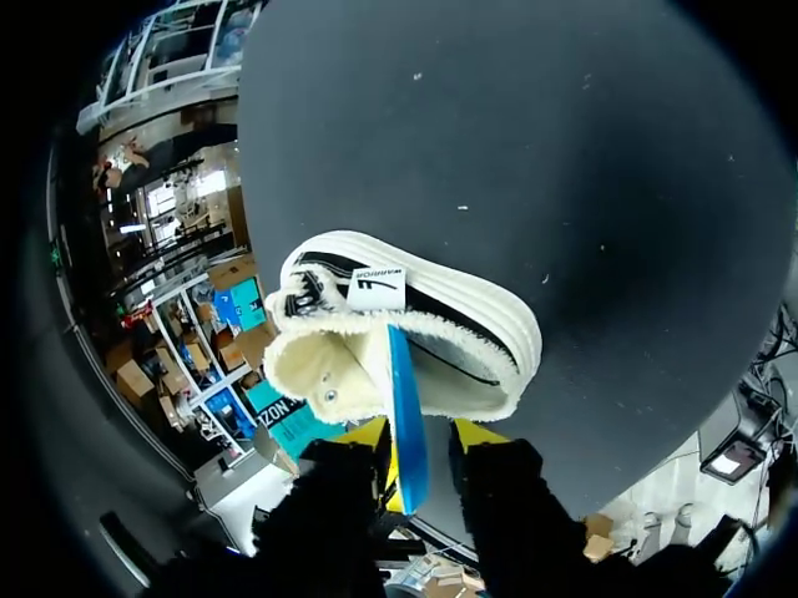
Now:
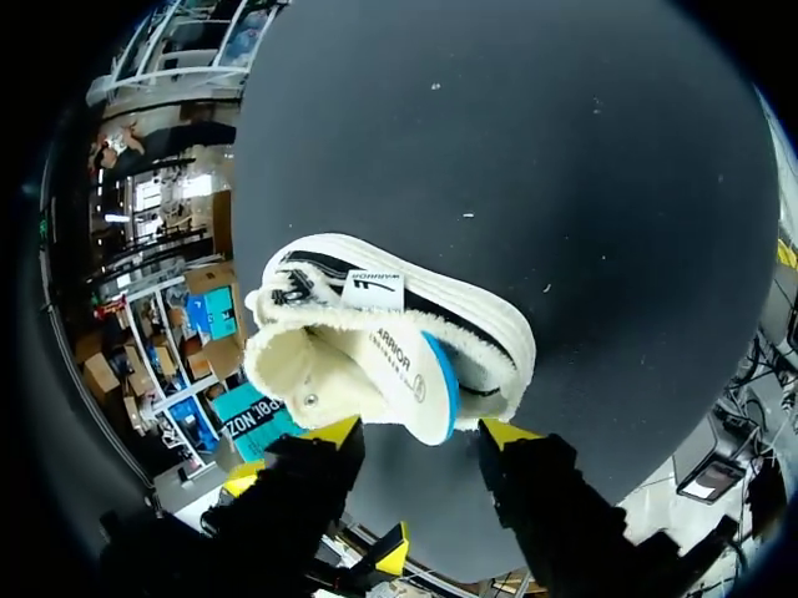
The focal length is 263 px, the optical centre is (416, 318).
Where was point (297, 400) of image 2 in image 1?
[318, 397]
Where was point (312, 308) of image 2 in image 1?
[318, 315]
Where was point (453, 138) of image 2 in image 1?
[442, 128]
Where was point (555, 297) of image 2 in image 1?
[556, 286]
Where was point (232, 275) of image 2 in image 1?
[256, 267]
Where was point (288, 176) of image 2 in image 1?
[292, 175]
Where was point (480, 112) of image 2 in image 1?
[466, 98]
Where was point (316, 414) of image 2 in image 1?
[336, 409]
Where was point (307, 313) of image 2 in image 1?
[314, 321]
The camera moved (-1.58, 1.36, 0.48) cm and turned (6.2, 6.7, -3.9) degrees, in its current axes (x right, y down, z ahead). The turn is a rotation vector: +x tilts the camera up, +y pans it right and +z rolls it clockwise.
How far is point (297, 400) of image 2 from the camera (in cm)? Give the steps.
Same point in image 1: (318, 397)
Lens distortion: too large to triangulate
Estimated depth ≈ 15.9 cm
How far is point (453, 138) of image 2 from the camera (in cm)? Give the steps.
Same point in image 1: (442, 128)
Lens distortion: too large to triangulate
Estimated depth ≈ 13.6 cm
